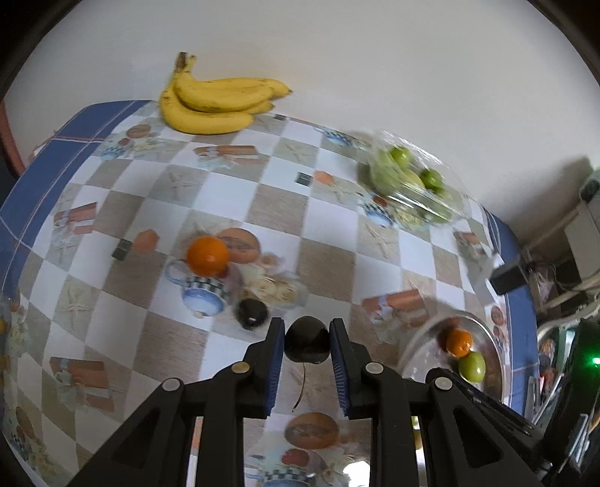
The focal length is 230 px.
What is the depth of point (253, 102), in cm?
28.0
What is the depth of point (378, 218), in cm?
30.3
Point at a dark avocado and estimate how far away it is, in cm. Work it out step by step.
Location: (307, 342)
Edges: (307, 315), (307, 363)
Apparent span = 363 − 315 = 48 px
Actual span ≈ 2.6 cm
Depth = focal length × actual span / apparent span = 230 × 2.6 / 48 = 12.5 cm
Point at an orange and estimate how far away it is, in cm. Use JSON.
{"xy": [207, 255], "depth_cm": 19.0}
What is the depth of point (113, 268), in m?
0.18
